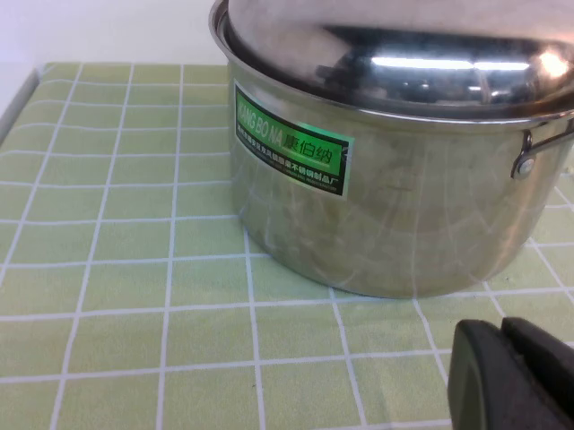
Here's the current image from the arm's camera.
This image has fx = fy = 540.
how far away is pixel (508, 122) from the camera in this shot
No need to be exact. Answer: about 24 cm
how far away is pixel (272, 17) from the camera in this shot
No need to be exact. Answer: about 28 cm
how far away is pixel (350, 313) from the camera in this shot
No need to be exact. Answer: about 33 cm
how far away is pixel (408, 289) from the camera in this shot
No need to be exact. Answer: about 33 cm
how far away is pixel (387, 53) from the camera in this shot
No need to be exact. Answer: about 25 cm
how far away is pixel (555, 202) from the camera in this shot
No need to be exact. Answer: about 42 cm
